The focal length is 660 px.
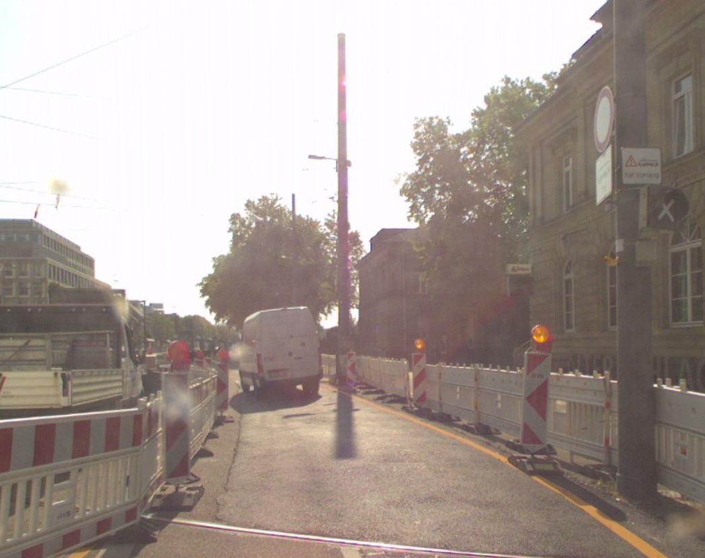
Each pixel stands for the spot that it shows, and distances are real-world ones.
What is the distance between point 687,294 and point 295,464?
530 inches

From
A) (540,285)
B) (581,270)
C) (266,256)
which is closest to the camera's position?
(581,270)

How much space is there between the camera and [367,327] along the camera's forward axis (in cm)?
6452

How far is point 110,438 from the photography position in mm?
4826

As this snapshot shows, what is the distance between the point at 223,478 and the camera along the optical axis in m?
7.53

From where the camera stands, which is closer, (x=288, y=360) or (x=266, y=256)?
(x=288, y=360)

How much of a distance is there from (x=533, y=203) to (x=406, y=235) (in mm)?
28802

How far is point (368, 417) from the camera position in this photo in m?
13.7

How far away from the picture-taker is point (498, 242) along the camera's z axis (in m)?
43.1

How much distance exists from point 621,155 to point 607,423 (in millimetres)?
2868

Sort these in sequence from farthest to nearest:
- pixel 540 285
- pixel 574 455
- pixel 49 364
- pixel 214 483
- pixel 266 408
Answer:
pixel 540 285, pixel 266 408, pixel 49 364, pixel 574 455, pixel 214 483

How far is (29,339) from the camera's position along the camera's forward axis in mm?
9667

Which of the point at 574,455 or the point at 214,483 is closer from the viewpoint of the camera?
the point at 214,483

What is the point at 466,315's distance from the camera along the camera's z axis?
5664 cm

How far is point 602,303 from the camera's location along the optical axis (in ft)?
69.1

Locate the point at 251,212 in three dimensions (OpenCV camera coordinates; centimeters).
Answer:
(-1143, -724, 7562)

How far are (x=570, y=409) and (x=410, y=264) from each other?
47.3 metres

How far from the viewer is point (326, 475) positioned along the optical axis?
7065 millimetres

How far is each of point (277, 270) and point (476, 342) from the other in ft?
77.1

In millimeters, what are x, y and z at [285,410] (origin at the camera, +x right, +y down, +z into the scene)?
(-1573, 3056, 15210)

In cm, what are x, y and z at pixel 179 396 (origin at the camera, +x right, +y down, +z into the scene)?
(-174, 117, 651)

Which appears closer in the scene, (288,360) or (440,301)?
(288,360)

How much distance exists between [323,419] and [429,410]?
2351 mm
